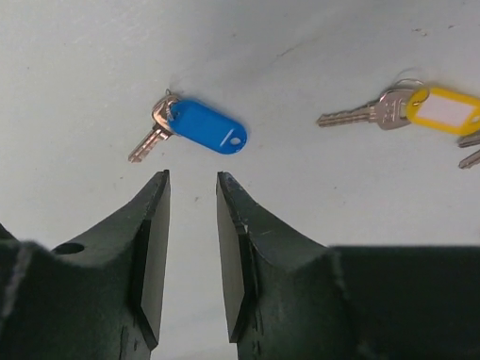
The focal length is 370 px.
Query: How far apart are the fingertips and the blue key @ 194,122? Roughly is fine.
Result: 0.06 m
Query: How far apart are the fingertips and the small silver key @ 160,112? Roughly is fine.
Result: 0.07 m
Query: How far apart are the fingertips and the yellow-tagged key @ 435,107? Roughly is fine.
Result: 0.14 m
